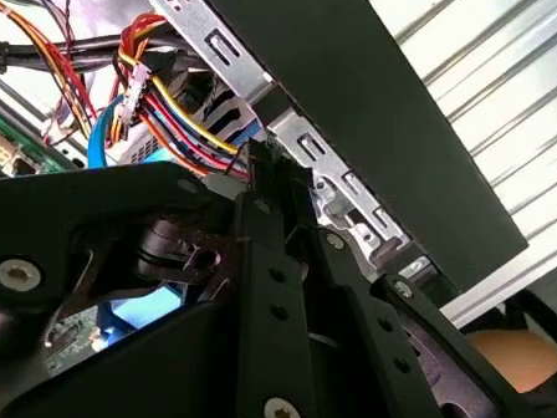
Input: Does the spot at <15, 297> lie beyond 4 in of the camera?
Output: No
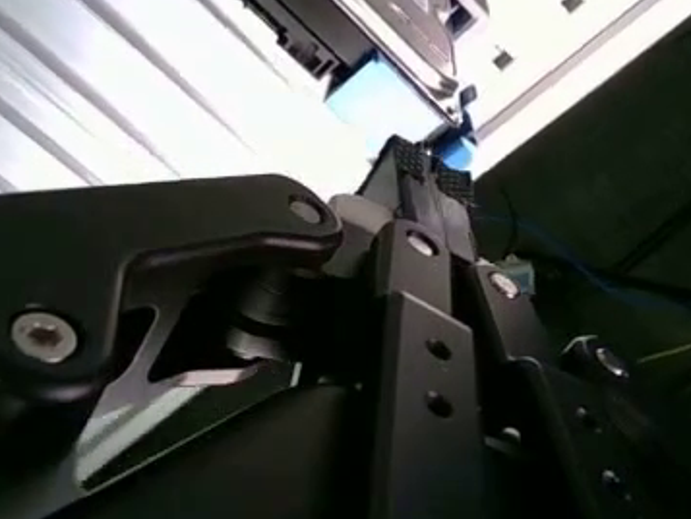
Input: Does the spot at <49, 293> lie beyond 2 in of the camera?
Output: Yes
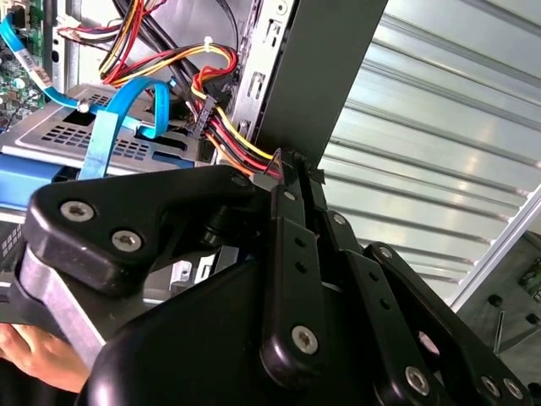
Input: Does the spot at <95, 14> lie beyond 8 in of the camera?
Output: Yes
